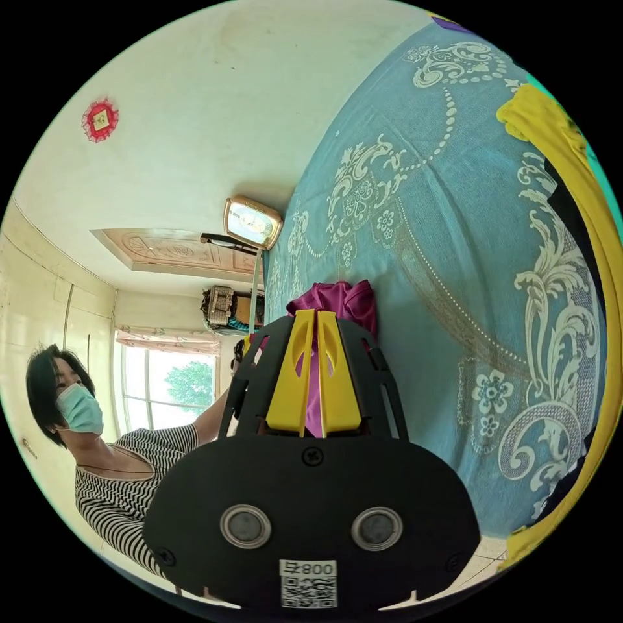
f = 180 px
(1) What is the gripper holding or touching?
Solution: It seems to be at a piece of purple fabric.
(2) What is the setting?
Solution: It is a room in a home, with pale walls, a bright window and a large surface covered by a blue floral cloth.
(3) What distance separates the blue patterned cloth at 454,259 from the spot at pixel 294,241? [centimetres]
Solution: Approximately 70.8 cm
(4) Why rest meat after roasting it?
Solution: To help it keep its juices.
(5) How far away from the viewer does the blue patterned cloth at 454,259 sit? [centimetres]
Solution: Approximately 15.9 cm
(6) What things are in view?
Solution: A patterned blue cloth, purple and yellow fabric, a person in a face mask, a window, a lit rectangular object and a red wall decoration.
